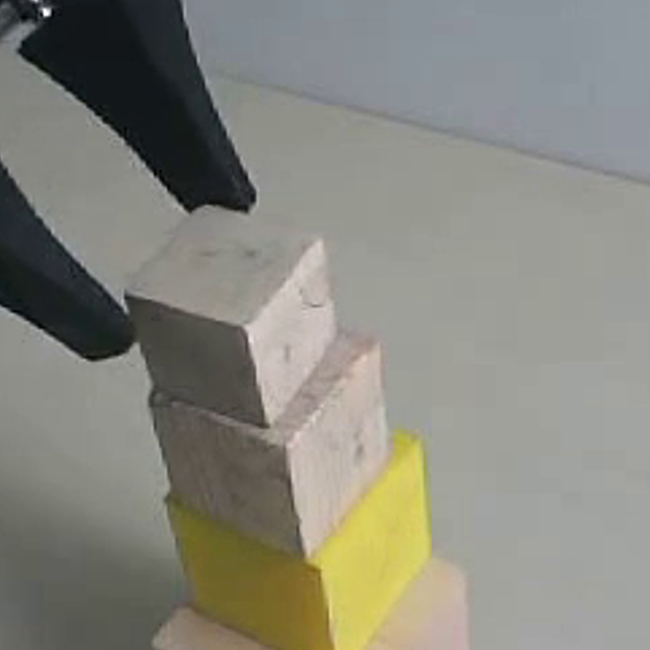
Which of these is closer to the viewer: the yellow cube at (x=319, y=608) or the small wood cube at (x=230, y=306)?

The small wood cube

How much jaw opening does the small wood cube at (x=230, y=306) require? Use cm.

~5.7 cm

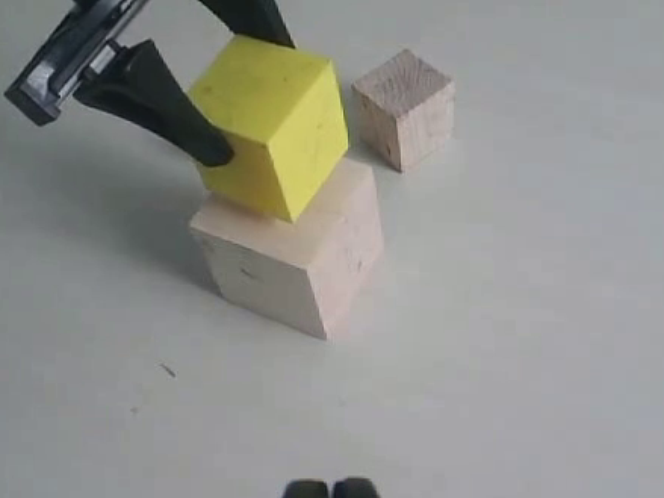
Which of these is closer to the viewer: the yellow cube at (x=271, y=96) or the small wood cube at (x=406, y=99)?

The yellow cube

